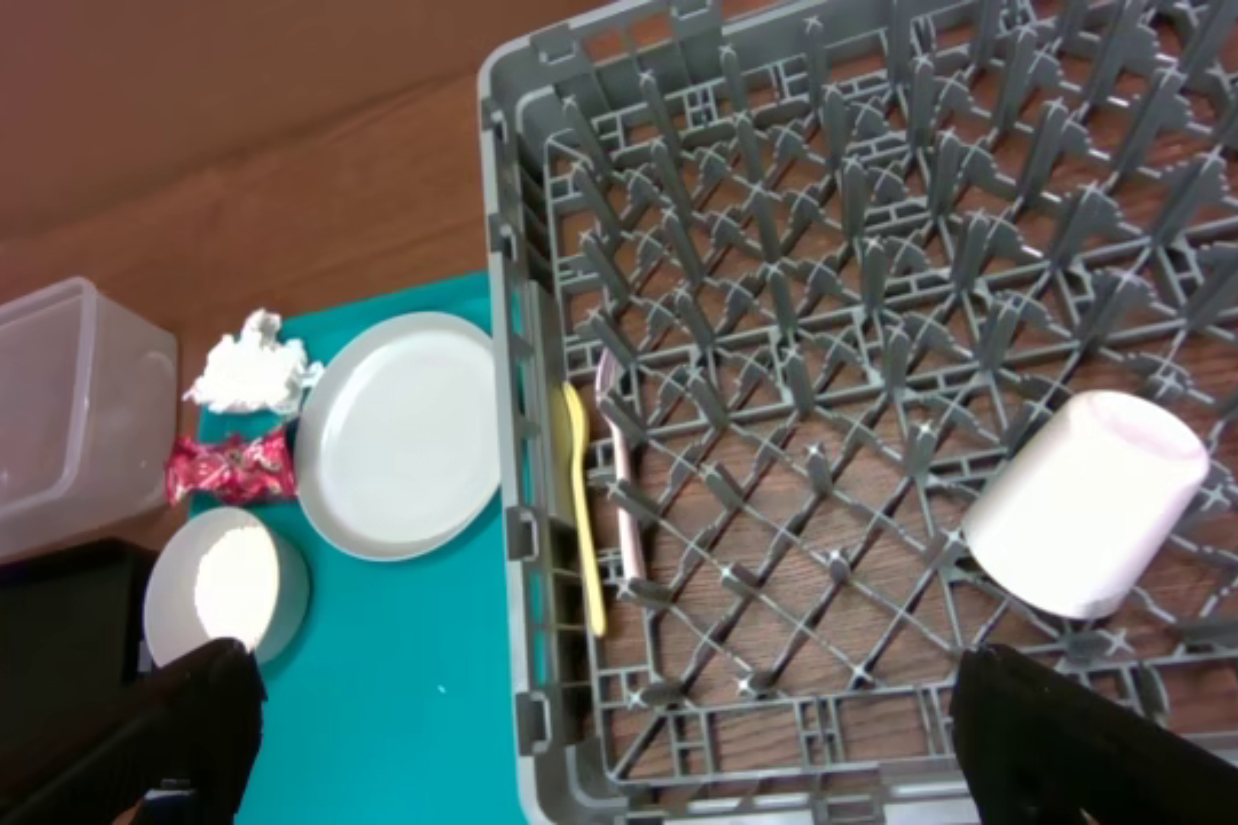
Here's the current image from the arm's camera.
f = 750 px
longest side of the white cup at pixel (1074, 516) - 10.1 centimetres
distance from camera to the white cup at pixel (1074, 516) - 32.0 centimetres
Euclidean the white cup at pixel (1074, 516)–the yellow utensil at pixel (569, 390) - 28.3 centimetres
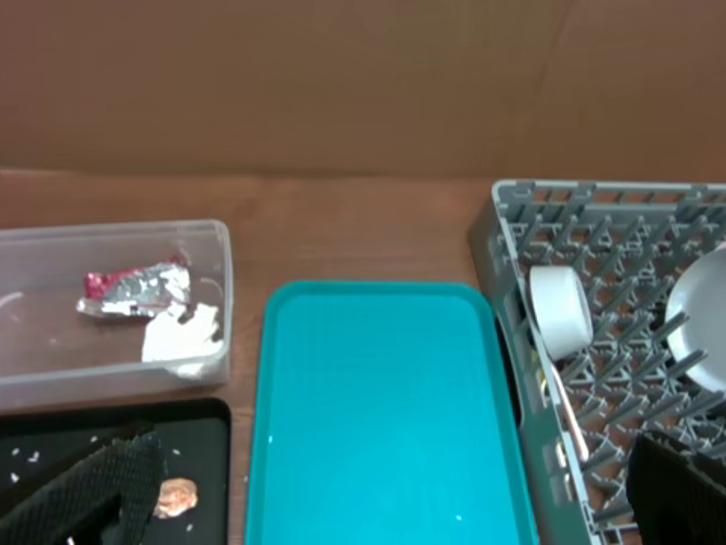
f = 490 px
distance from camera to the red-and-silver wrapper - 59.2 centimetres
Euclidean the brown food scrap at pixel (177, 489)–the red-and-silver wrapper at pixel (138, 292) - 23.6 centimetres
